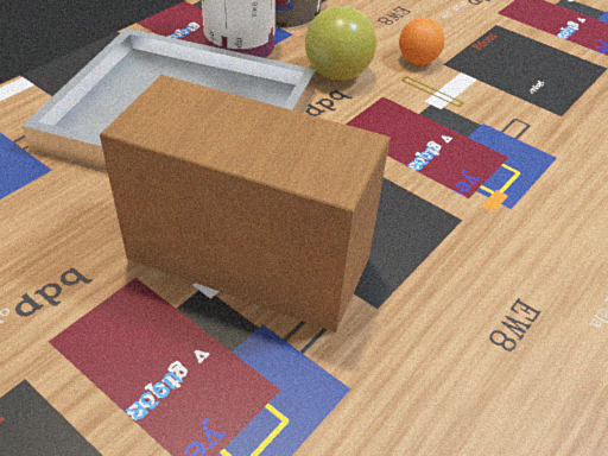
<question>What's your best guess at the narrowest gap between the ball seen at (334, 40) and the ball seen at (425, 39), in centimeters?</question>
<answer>about 3.0 centimeters</answer>
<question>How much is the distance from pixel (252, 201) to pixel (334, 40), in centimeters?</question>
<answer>about 24.4 centimeters</answer>
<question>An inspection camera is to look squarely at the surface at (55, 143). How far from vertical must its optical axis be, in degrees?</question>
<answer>about 90°</answer>
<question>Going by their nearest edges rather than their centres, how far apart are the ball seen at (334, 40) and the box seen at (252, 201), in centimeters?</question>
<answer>about 16.9 centimeters</answer>
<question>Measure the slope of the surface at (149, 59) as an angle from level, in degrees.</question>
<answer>about 0°</answer>
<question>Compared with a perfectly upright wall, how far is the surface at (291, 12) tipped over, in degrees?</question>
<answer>about 3°</answer>
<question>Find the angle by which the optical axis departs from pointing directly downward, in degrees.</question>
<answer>about 44°</answer>
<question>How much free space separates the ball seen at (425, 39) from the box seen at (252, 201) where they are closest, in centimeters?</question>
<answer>about 23.4 centimeters</answer>
